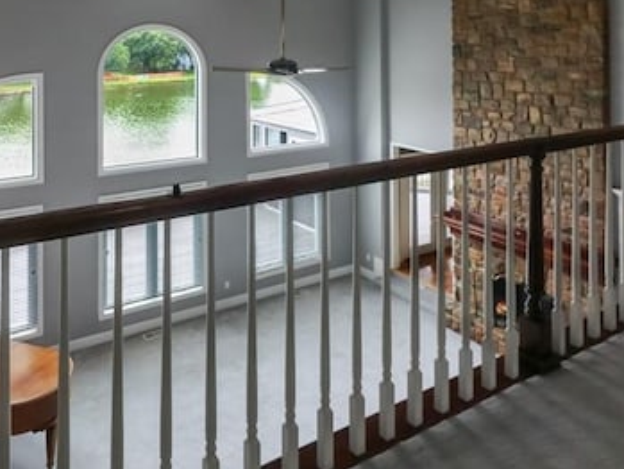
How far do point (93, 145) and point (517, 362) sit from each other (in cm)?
637

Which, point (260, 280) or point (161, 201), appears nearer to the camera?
point (161, 201)

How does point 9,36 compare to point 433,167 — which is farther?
point 9,36

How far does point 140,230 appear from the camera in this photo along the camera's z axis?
8565 mm

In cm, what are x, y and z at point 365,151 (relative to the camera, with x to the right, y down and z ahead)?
(73, -116, 1036)

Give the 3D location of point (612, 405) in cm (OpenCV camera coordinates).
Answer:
(100, 57, 252)

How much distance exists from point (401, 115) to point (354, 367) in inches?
320

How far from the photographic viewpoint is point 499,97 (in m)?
8.38

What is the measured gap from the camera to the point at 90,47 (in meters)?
7.79

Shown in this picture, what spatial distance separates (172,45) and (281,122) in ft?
6.45

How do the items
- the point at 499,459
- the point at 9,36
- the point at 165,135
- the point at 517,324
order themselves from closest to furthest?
the point at 499,459 → the point at 517,324 → the point at 9,36 → the point at 165,135

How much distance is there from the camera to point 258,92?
9.63 m

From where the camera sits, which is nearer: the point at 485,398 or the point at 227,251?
the point at 485,398

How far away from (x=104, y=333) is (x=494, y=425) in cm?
658

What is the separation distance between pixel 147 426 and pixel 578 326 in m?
4.47

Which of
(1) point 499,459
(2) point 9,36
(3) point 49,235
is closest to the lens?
(3) point 49,235

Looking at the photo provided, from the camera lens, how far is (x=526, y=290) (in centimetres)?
282

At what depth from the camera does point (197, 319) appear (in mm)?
8943

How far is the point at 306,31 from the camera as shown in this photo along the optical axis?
979cm

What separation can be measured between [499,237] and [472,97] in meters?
1.72

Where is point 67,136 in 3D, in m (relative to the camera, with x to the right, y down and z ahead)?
(-2.68, -1.07, 7.76)

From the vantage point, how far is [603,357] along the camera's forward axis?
9.47 ft

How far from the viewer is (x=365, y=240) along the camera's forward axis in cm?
1052
